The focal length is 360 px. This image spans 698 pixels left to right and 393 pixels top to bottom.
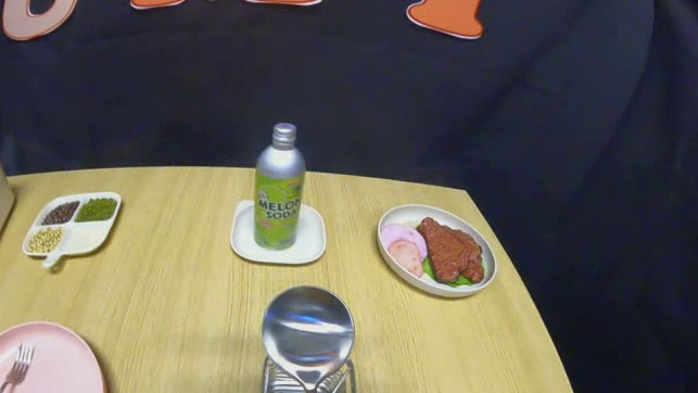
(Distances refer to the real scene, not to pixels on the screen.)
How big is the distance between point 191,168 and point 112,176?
17.1cm

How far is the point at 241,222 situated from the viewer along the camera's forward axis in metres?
0.535

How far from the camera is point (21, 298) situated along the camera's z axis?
319 millimetres

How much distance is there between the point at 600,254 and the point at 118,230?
97.7 centimetres

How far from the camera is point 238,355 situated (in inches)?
13.23

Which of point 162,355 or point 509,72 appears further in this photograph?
point 509,72

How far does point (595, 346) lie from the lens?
2.081 feet

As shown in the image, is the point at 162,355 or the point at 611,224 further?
the point at 611,224

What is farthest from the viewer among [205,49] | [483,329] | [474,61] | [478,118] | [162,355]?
[478,118]

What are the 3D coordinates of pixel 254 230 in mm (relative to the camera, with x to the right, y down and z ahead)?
(-133, 53, 491)

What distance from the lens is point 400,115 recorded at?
2.472 feet

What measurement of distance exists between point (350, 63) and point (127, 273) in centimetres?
57.6

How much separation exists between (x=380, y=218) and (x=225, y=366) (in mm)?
385

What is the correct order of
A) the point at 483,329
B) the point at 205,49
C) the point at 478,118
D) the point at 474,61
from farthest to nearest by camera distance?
the point at 478,118 > the point at 474,61 > the point at 205,49 > the point at 483,329

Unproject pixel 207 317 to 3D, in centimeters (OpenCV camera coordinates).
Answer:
(-16.8, 15.9, 37.4)

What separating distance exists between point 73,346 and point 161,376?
0.383 feet

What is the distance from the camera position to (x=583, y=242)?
0.732 meters

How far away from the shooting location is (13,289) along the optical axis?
32.7 cm

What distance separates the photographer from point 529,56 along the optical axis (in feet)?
2.137

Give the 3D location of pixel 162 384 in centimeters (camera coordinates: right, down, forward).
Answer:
(-19.5, 21.4, 28.1)

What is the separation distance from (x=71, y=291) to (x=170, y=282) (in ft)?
0.492

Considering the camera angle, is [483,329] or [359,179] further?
[359,179]

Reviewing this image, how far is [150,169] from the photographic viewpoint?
2.156 ft
